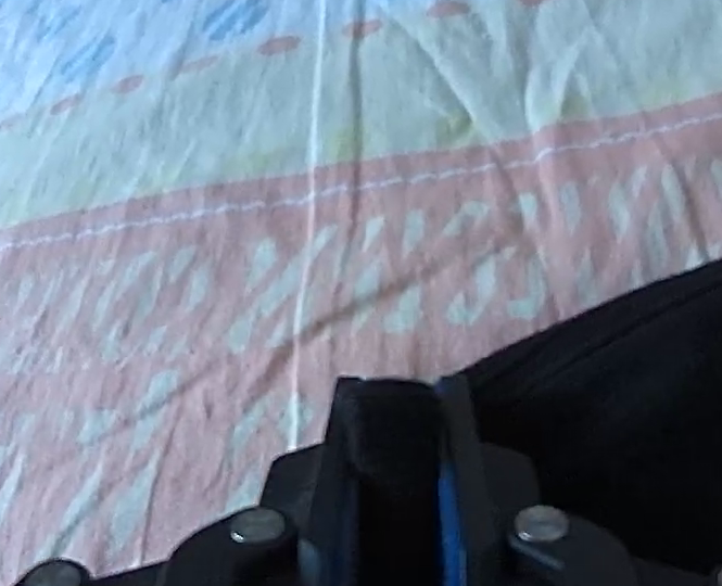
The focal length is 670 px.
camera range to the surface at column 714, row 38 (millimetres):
177
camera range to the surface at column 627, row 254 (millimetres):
149
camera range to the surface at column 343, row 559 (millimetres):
78
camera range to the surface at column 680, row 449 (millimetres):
112
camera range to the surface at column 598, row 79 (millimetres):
181
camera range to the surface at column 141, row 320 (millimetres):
177
